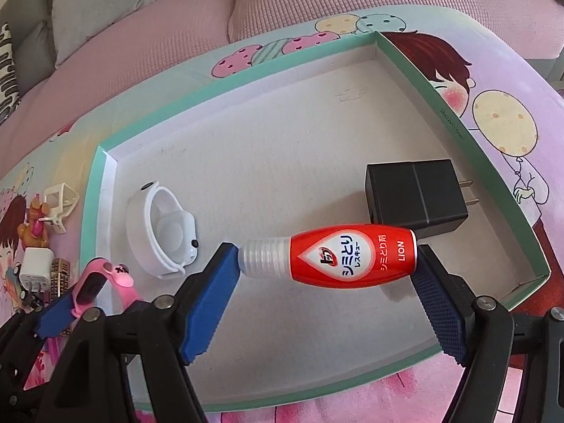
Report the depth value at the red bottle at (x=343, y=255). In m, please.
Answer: Roughly 0.105 meters
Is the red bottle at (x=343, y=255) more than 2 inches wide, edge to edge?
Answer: No
